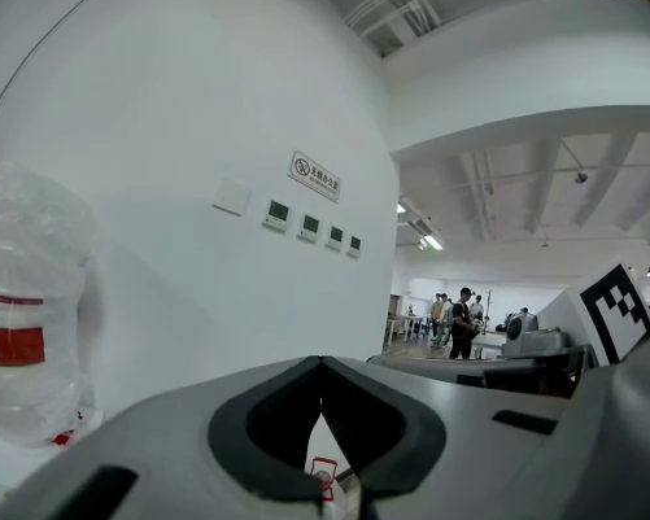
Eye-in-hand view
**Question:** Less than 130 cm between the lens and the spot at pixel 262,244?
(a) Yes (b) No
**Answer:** (a)

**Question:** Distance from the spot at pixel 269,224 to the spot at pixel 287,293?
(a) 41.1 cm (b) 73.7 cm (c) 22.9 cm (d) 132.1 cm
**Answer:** (c)

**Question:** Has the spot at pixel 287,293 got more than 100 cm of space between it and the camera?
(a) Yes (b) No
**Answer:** (b)

